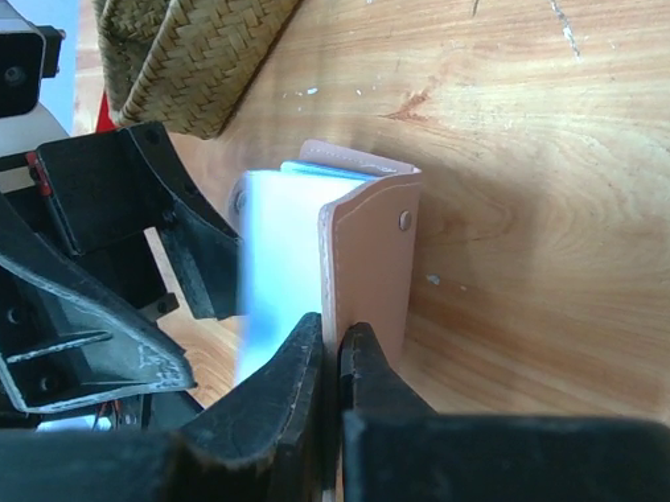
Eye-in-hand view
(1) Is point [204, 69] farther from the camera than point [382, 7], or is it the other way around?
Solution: point [204, 69]
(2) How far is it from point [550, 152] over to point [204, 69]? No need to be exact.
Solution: 21 centimetres
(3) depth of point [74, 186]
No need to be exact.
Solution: 24 centimetres
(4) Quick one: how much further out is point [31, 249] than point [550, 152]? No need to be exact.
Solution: 3 centimetres
